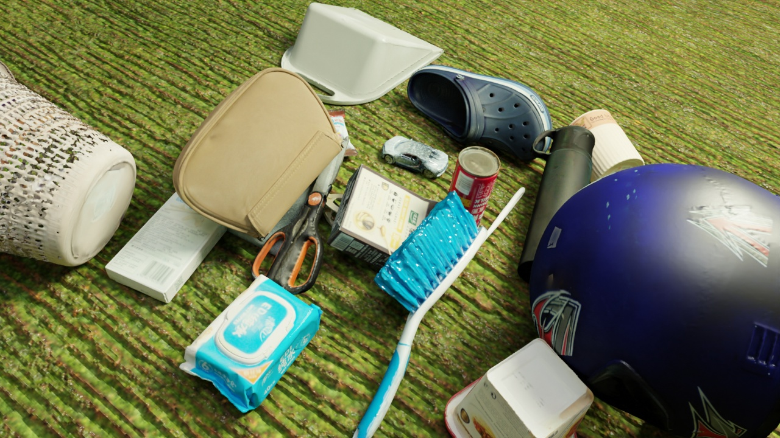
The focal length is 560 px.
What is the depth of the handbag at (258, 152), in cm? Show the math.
Edge pixels: (307, 83), (195, 211)
Real size across the line of sight ~ 21.1 cm
Size in the image = sqrt((307 - 195)**2 + (211 - 83)**2) = 170 px
Distance = focal length * real size / size in the image = 560 * 21.1 / 170 = 69.5 cm
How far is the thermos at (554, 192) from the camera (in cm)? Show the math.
Edge pixels: (545, 130), (527, 281)
Real size across the line of sight ~ 20.9 cm
Size in the image = sqrt((545 - 527)**2 + (281 - 130)**2) = 152 px
Distance = focal length * real size / size in the image = 560 * 20.9 / 152 = 77.0 cm
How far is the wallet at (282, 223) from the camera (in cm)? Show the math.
Edge pixels: (227, 231), (312, 186)
Real size across the line of sight ~ 12.6 cm
Size in the image = sqrt((312 - 227)**2 + (231 - 186)**2) = 96 px
Distance = focal length * real size / size in the image = 560 * 12.6 / 96 = 73.5 cm
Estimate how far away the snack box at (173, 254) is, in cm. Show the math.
Edge pixels: (195, 211), (132, 288)
Real size across the line of sight ~ 12.5 cm
Size in the image = sqrt((195 - 132)**2 + (288 - 211)**2) = 99 px
Distance = focal length * real size / size in the image = 560 * 12.5 / 99 = 70.7 cm
